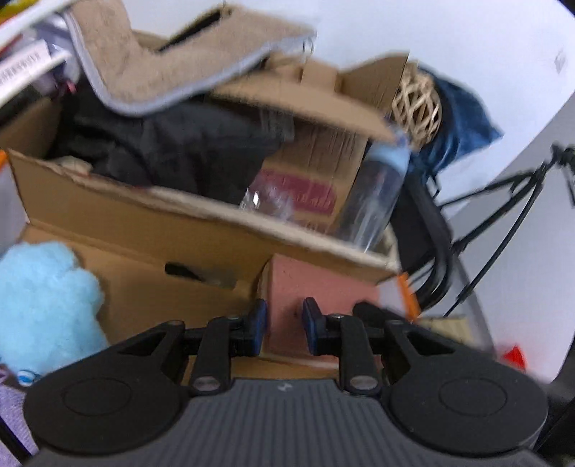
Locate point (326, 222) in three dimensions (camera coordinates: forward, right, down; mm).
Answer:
(376, 57, -25)

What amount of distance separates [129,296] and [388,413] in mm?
172

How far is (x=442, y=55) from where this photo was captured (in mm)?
532

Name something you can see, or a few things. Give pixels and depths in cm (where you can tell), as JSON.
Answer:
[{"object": "open cardboard box", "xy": [144, 223], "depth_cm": 15.3}, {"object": "light blue plush", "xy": [47, 298]}, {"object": "pink sponge", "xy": [316, 287], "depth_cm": 18.7}, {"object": "tripod", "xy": [510, 201], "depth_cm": 63.8}]

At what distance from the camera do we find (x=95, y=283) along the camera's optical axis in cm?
12.9

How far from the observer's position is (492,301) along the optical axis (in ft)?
5.224

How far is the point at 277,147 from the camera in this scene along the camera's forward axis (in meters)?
0.195

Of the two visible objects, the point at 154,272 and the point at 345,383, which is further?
the point at 154,272

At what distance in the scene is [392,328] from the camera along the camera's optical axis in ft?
0.293

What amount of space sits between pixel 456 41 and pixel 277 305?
2.790 ft

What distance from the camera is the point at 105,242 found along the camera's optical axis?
16.1 centimetres

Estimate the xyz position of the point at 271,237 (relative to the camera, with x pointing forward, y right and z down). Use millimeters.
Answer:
(179, -10, -1)

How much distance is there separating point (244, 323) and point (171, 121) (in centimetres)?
15.2

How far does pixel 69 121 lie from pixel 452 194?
4.030ft

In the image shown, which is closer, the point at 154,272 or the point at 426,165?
the point at 154,272

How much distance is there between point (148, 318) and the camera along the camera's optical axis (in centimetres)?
16.0

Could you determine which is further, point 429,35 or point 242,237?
point 429,35

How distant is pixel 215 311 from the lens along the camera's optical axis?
19.2 cm
